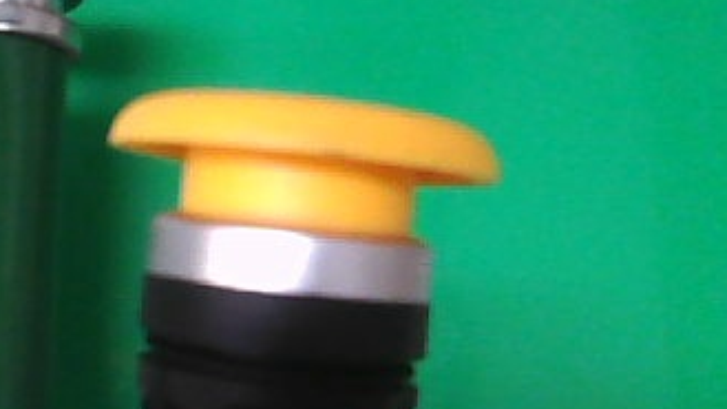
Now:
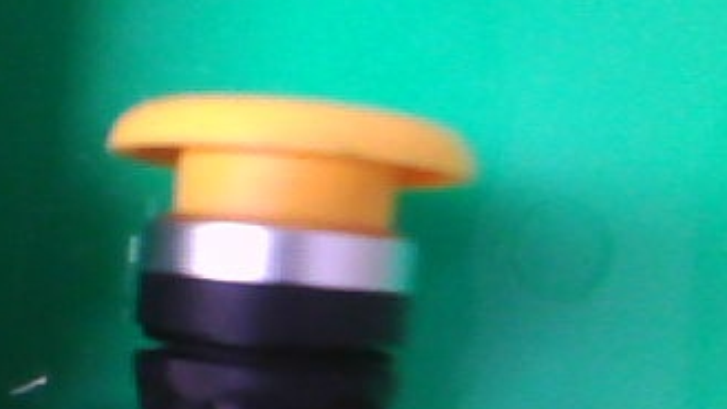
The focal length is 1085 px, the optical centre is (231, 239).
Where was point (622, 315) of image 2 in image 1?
[489, 381]
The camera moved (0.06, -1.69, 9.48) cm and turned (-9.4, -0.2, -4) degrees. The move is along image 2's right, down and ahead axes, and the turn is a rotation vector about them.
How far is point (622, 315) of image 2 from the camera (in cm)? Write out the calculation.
Match in image 1: (489, 381)
Lens distortion: small
With the camera's turn undone = (489, 381) rotated by (9.4, 0.2, 4) degrees = (486, 220)
Shift in x = 486 - 622 = -136 px
Pixels from centre = 486 - 231 = 255 px
Depth = (focal length * move right - pixels from centre * move ahead) / shift = (1085 * 0.06 - 255 * 9.48) / (-136) = (65.1 - 2417.4) / (-136) = -2352.3 / (-136) = 17.3 cm
